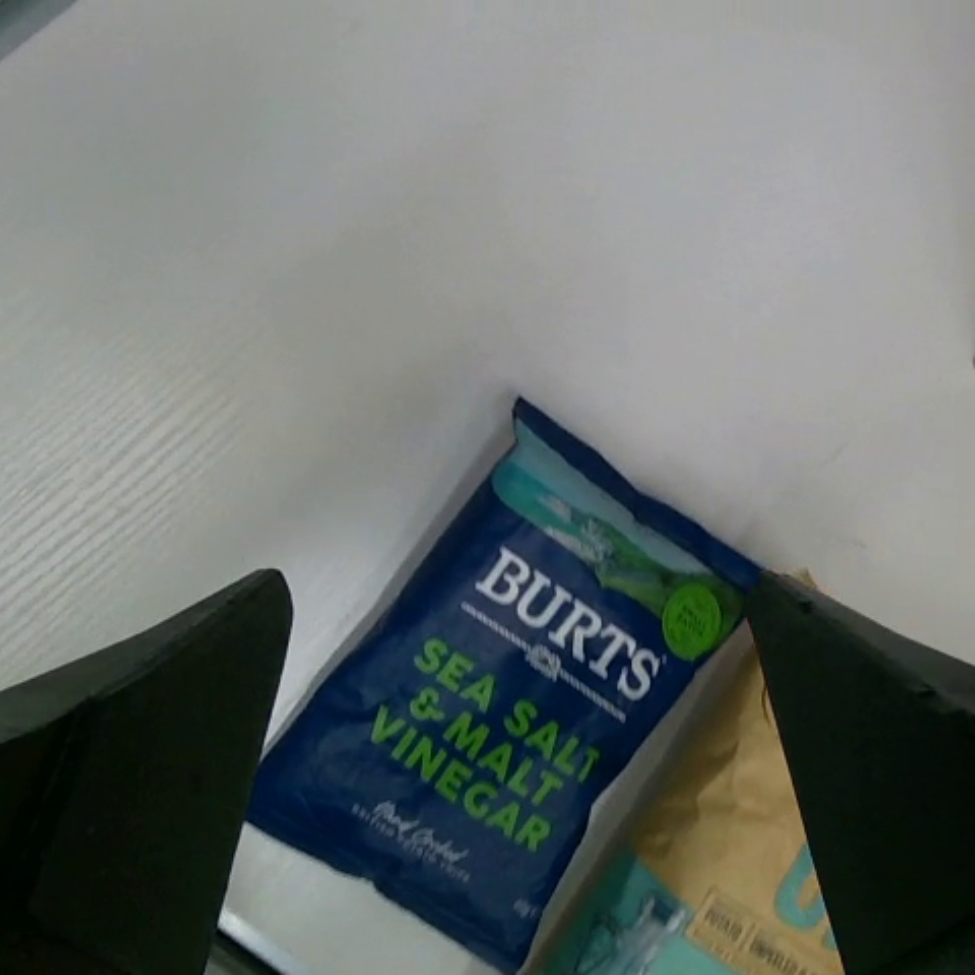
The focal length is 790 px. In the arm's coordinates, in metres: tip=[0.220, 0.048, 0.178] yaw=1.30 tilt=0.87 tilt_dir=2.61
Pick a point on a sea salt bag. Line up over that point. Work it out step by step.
Sea salt bag: at (494, 711)
Where the gripper would land: (402, 528)
Error right in the image: about 0.031 m
Error up in the image: about -0.067 m
Image right, in the arm's axes = (cos(yaw), sin(yaw)) = (cos(1.30), sin(1.30)) = (0.267, 0.964)
Image up, in the arm's axes = (-sin(yaw), cos(yaw)) = (-0.964, 0.267)
Move = error right * image right + error up * image up = 0.031 * (0.267, 0.964) + (-0.067) * (-0.964, 0.267) = (0.073, 0.012) m
New position = tip + move = (0.220, 0.048) + (0.073, 0.012) = (0.293, 0.060) m
Distance to move = sqrt(0.073^2 + 0.012^2) = 0.074 m
Lined up already (within 0.02 m)? 0.074 >= 0.02, so no
